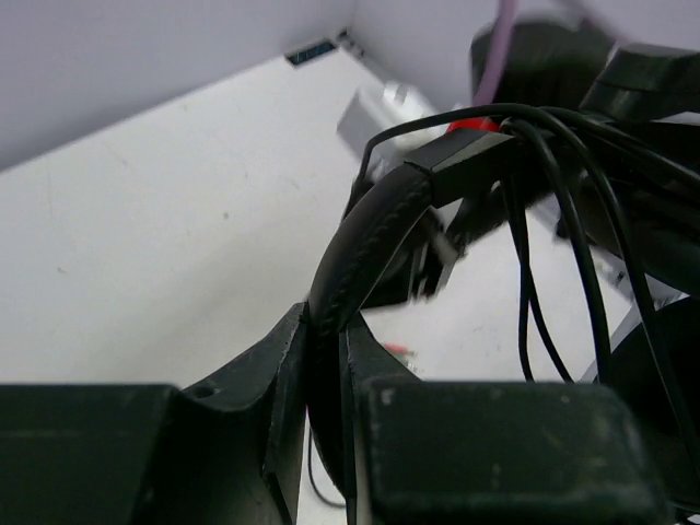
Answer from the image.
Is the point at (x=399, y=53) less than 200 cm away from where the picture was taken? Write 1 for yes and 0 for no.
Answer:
1
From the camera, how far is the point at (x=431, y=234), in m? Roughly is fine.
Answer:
0.25 m
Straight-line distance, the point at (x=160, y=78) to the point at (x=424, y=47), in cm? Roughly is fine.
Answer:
44 cm
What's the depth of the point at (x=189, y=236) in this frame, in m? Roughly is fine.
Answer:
0.56 m
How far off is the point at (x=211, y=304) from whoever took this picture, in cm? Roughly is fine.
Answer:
52 cm
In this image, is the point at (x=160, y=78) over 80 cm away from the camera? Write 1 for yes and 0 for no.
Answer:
0
